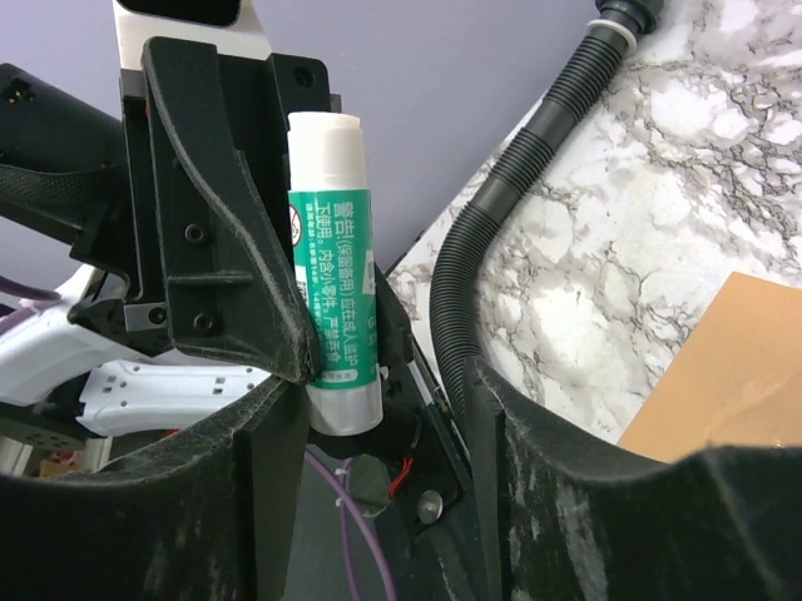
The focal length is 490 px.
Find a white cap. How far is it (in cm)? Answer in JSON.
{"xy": [323, 140], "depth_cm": 10.8}
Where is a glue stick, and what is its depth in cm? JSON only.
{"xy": [330, 194], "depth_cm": 10.9}
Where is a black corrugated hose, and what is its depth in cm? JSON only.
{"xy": [624, 19], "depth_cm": 48.9}
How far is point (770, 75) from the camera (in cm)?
39.5
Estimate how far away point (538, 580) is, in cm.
5.8
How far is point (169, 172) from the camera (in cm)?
15.9
